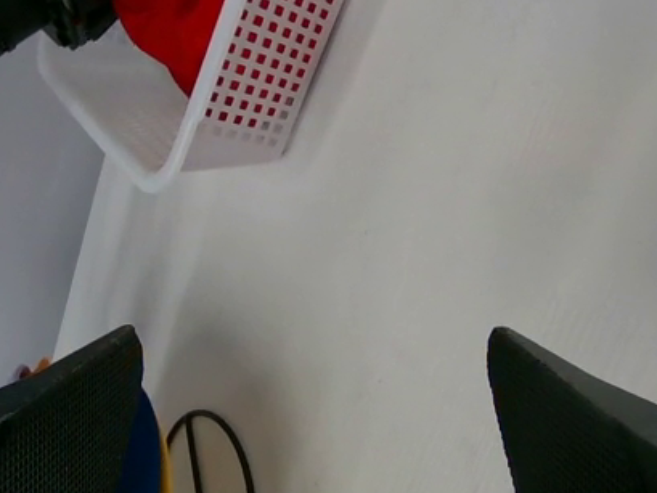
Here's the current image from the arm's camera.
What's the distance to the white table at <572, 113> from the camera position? 30.8 centimeters.
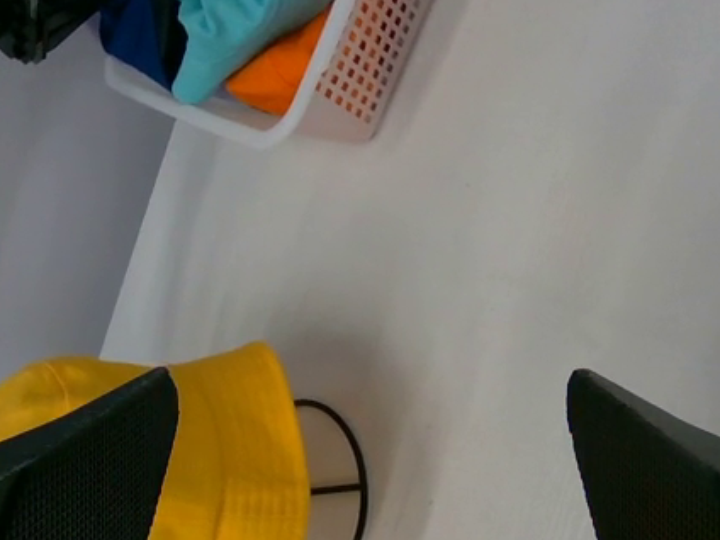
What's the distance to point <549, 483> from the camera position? 37.4 centimeters.
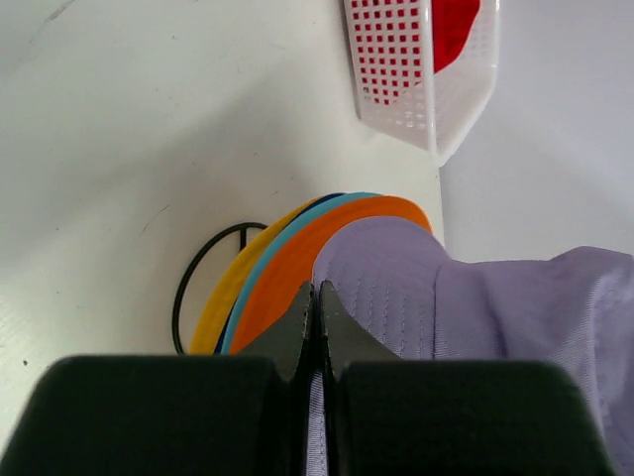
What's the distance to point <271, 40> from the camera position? 32.0 centimeters.
